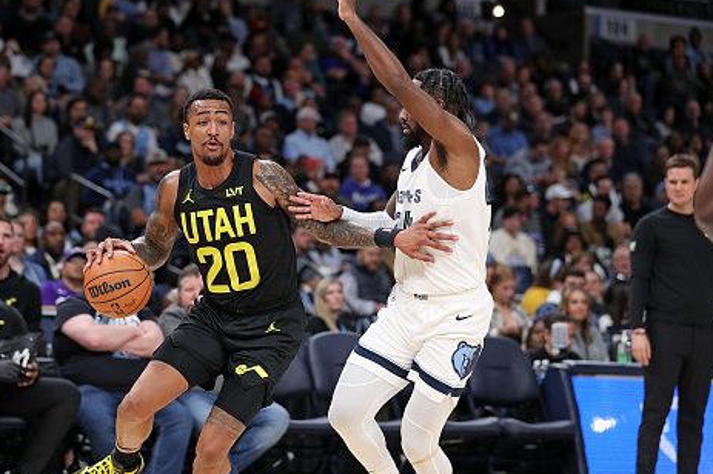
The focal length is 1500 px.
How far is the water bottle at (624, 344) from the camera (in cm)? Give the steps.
Edge pixels: (624, 329), (624, 363)
True span ≈ 28.4 cm
Span in pixels = 363 − 329 = 34 px
Distance = focal length × true span / span in pixels = 1500 × 28.4 / 34 = 1252.9 cm
